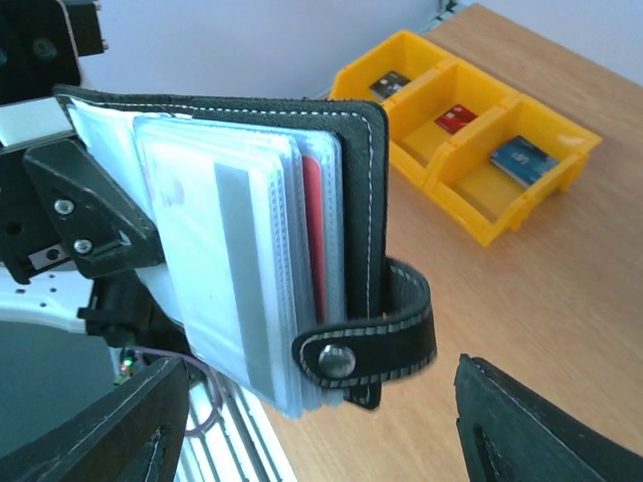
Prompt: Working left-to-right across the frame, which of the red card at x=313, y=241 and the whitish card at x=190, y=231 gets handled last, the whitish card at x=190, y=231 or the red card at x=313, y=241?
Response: the red card

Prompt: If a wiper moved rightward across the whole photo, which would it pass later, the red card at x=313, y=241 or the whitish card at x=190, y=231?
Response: the red card

